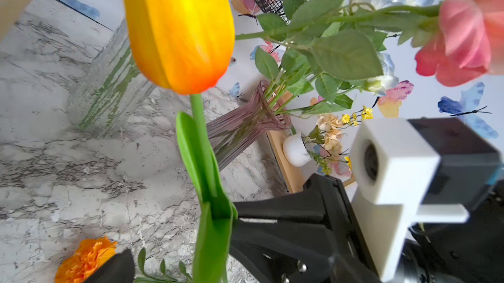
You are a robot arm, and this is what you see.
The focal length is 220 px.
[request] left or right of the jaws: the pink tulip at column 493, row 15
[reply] right
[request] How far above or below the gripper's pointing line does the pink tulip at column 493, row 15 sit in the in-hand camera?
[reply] 0.091 metres up
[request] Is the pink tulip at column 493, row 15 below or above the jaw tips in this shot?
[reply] above
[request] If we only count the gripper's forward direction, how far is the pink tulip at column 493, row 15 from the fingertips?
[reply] 0.093 metres
